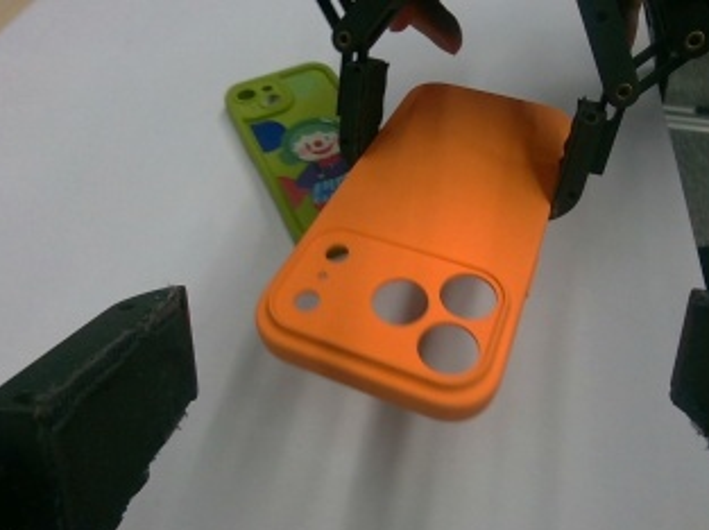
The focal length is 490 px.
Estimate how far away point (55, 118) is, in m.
0.323
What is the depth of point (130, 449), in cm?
6.8
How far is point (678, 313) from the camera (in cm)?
24.6
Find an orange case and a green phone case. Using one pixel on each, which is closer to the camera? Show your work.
Orange case: pixel (420, 336), depth ≈ 14.0 cm
Green phone case: pixel (282, 105), depth ≈ 31.2 cm
Comparison: 14.0 < 31.2
Answer: orange case
